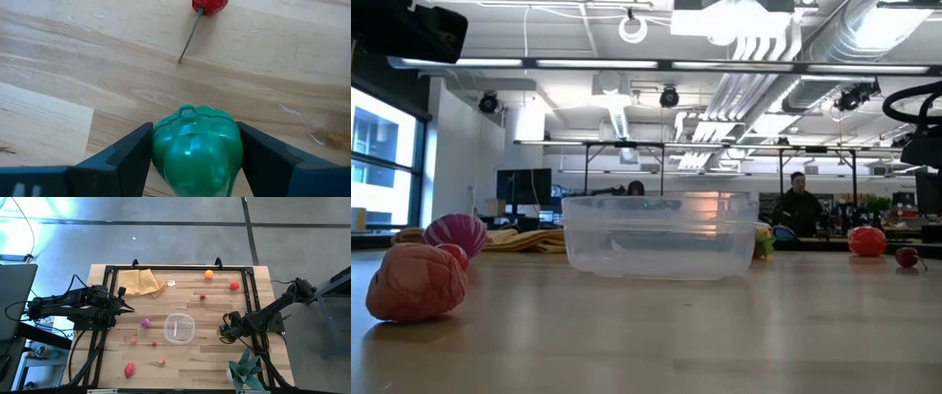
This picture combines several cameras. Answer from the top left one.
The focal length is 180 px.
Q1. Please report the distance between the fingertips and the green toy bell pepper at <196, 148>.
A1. 3.4 centimeters.

